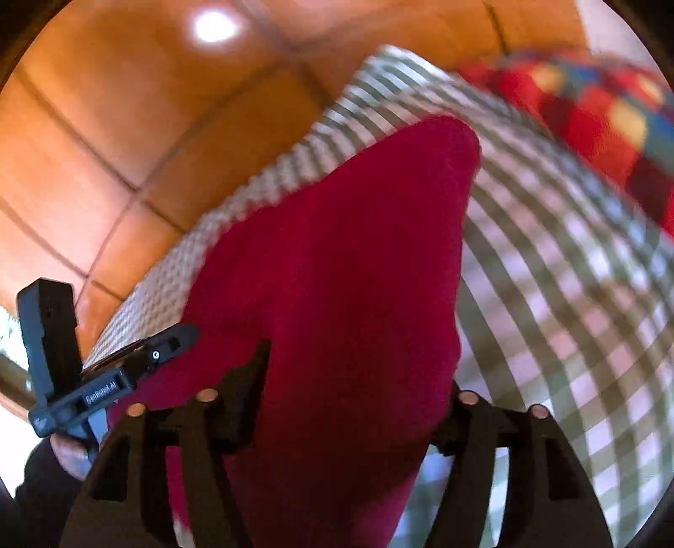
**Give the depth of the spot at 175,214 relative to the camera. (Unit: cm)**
Roughly 45.2 cm

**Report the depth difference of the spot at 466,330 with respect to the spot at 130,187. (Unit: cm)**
Roughly -22.9 cm

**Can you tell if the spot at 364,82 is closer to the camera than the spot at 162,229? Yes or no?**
Yes

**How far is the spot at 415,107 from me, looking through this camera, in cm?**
Roughly 29.5 cm

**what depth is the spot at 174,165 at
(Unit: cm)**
Roughly 37.7 cm

